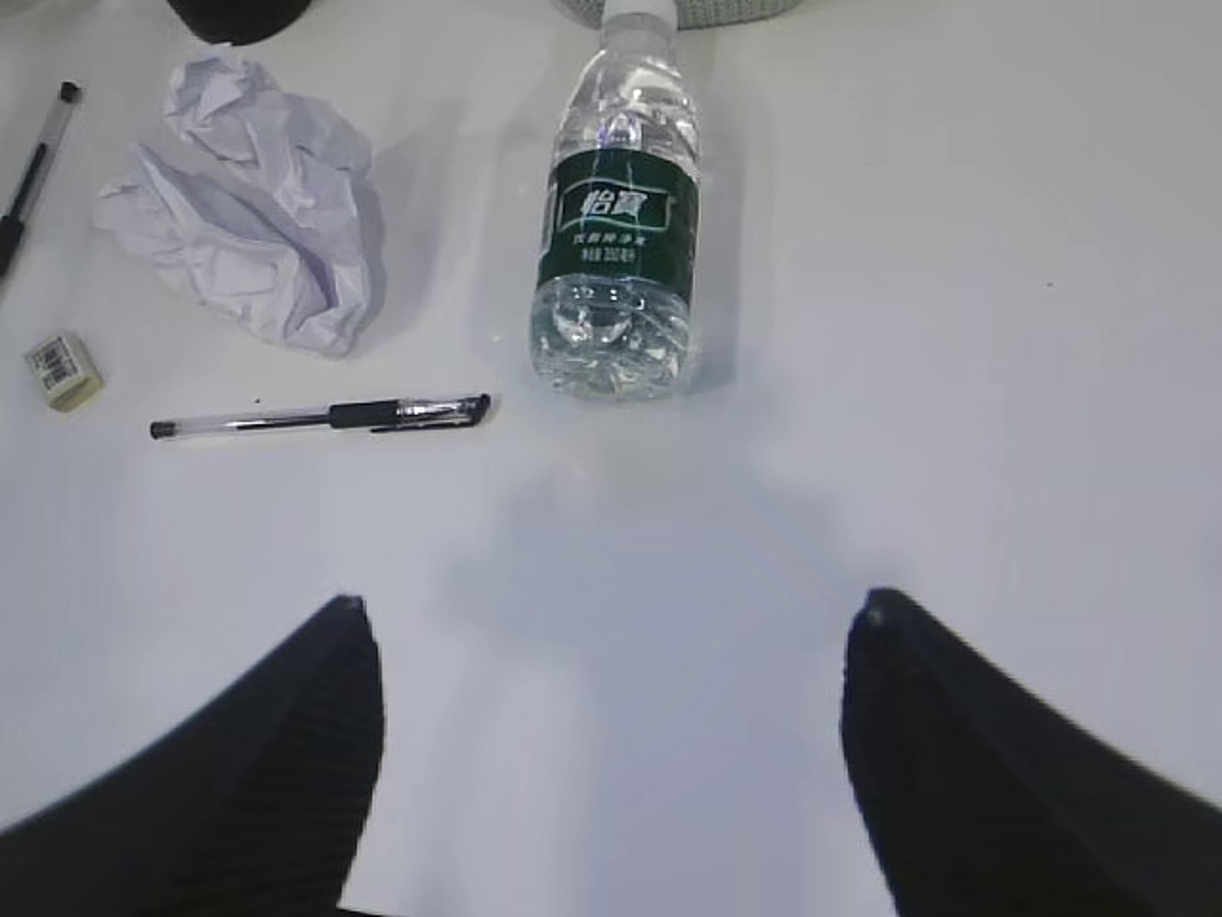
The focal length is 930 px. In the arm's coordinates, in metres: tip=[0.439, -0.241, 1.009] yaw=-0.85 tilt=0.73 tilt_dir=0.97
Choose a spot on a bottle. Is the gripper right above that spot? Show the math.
Bottle: pixel (615, 230)
Spot straight below the gripper: (730, 665)
Error right in the image ≈ -0.031 m
Error up in the image ≈ 0.152 m
Image right, in the arm's axes = (cos(yaw), sin(yaw)) = (cos(-0.85), sin(-0.85)) = (0.660, -0.751)
Image up, in the arm's axes = (-sin(yaw), cos(yaw)) = (0.751, 0.660)
Move = error right * image right + error up * image up = -0.031 * (0.660, -0.751) + 0.152 * (0.751, 0.660) = (0.094, 0.124) m
Target = tip + move = (0.439, -0.241) + (0.094, 0.124) = (0.533, -0.117) m
Length of the move = sqrt(0.094^2 + 0.124^2) = 0.156 m
Lined up (within 0.02 m)? 0.156 >= 0.02, so no
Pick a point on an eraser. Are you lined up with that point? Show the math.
Eraser: pixel (62, 369)
Spot straight below the gripper: (730, 665)
Error right in the image ≈ -0.294 m
Error up in the image ≈ 0.134 m
Image right, in the arm's axes = (cos(yaw), sin(yaw)) = (cos(-0.85), sin(-0.85)) = (0.660, -0.751)
Image up, in the arm's axes = (-sin(yaw), cos(yaw)) = (0.751, 0.660)
Move = error right * image right + error up * image up = -0.294 * (0.660, -0.751) + 0.134 * (0.751, 0.660) = (-0.093, 0.309) m
Target = tip + move = (0.439, -0.241) + (-0.093, 0.309) = (0.346, 0.068) m
Length of the move = sqrt((-0.093)^2 + 0.309^2) = 0.323 m
Lined up (within 0.02 m)? 0.323 >= 0.02, so no
